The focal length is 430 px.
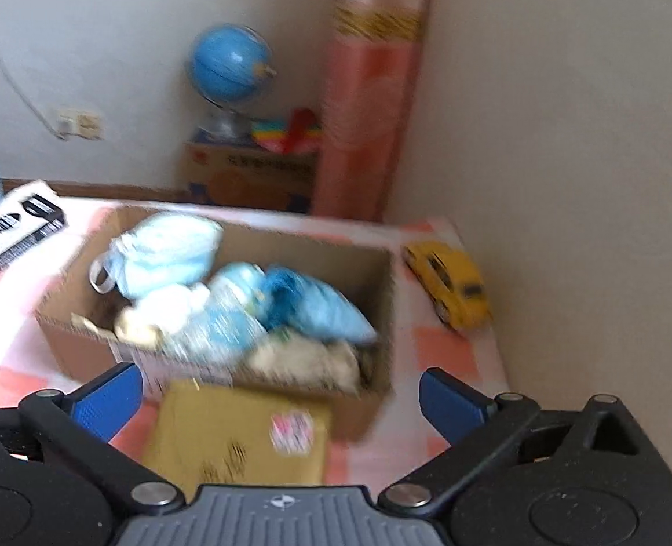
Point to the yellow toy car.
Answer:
[448, 286]

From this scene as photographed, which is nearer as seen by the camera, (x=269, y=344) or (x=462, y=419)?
(x=462, y=419)

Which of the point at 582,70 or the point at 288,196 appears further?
the point at 288,196

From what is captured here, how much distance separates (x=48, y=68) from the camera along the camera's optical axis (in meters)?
1.005

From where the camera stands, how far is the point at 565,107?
29.4cm

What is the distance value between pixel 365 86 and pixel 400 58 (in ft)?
0.281

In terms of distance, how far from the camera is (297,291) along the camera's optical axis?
30.7 centimetres

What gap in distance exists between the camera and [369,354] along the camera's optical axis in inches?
11.52

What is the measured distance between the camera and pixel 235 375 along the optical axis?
0.232 meters

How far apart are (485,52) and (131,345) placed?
481mm

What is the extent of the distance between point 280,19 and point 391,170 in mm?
545

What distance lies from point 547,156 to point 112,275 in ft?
1.155

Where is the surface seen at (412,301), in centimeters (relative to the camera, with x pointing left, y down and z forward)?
(-7.2, 2.7, 40.0)

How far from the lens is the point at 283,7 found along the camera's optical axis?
38.86 inches

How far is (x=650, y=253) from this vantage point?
0.670 feet

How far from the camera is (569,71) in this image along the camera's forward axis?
0.935 ft

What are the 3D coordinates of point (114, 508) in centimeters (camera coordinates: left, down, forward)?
(3.3, 3.7, 5.3)

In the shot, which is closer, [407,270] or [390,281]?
[390,281]
